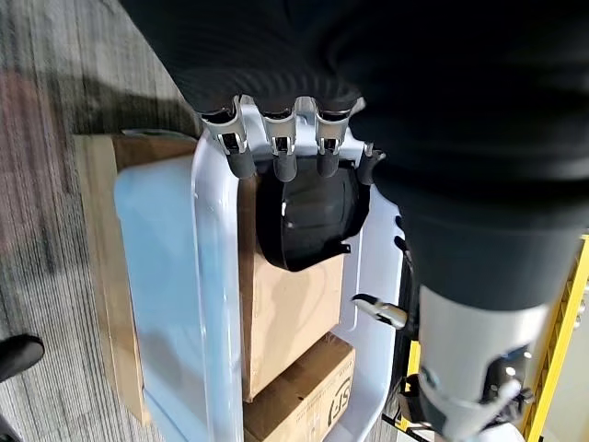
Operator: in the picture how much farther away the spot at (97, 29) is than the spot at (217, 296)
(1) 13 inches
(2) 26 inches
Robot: 1
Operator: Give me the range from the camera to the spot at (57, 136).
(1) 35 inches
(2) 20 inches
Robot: 2
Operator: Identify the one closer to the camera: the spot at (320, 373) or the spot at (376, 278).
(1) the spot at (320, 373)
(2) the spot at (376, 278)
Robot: 1
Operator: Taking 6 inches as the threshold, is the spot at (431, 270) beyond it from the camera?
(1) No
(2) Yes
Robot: 1
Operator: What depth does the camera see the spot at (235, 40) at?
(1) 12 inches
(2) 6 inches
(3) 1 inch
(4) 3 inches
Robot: 4
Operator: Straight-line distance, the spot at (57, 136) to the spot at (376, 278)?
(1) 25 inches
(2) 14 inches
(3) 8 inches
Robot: 1
